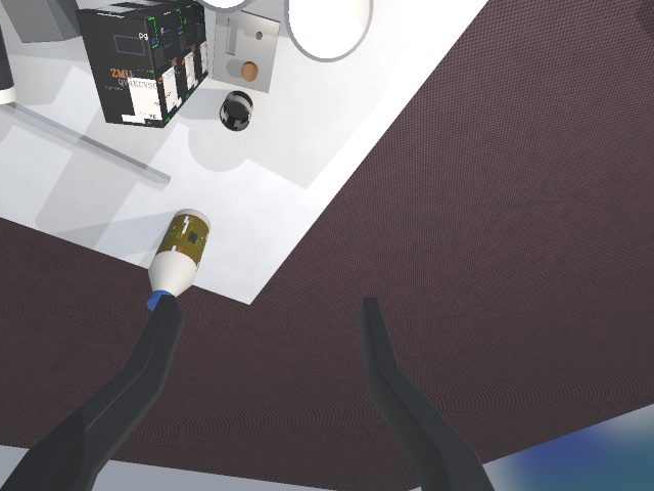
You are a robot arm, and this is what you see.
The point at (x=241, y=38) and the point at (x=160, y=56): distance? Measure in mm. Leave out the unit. 156
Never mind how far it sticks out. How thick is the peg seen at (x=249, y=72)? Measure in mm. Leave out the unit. 19
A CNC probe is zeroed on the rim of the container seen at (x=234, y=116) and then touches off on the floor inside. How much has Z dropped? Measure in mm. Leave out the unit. 39
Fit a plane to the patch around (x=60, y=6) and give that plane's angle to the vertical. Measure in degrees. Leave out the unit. 0
